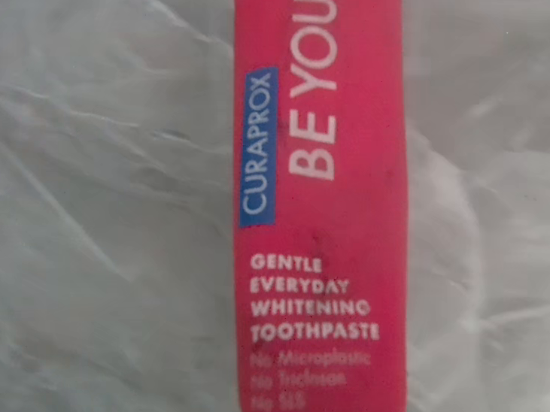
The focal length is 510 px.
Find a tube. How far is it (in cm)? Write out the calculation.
Position in the image: (321, 179)
Endpoints: (235, 269), (405, 268)
Size in the image = sqrt((405 - 235)^2 + (269 - 268)^2) = 170 px
Actual size ≈ 3.0 cm
Depth = focal length * actual size / size in the image = 510 * 3.0 / 170 = 9.0 cm
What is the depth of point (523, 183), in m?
0.160
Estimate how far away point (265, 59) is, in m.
0.094
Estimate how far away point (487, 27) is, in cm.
17.0
